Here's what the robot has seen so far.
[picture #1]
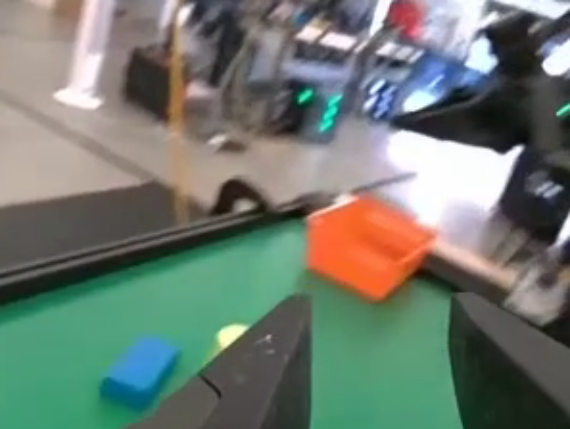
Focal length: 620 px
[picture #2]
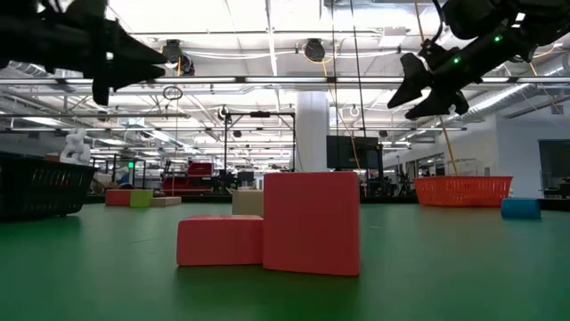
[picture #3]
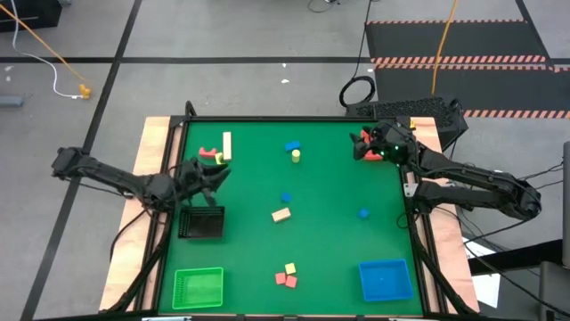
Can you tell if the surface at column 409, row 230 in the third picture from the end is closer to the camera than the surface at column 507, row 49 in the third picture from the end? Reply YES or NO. NO
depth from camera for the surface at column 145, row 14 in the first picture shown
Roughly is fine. It's 534 cm away.
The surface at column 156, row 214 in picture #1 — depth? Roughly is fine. Close to 297 cm.
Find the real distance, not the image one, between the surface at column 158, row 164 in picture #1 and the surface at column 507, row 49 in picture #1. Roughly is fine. 328 cm or so.
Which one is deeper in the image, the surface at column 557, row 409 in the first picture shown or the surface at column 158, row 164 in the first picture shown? The surface at column 158, row 164 in the first picture shown.
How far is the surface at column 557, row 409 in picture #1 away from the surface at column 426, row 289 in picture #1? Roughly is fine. I'd say 67 cm.
